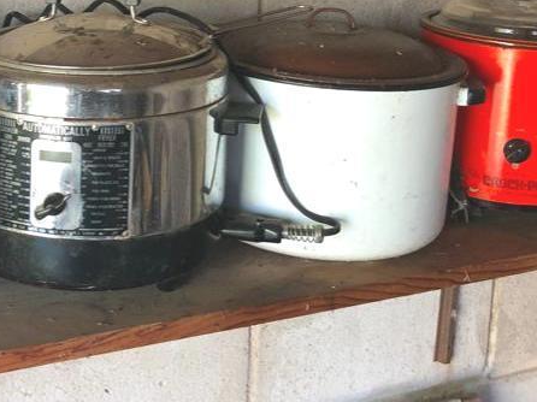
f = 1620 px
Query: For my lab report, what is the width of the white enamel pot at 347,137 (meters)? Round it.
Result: 0.3
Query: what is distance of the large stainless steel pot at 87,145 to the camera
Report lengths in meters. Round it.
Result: 1.6
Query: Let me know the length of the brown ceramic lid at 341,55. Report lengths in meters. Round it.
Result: 0.3
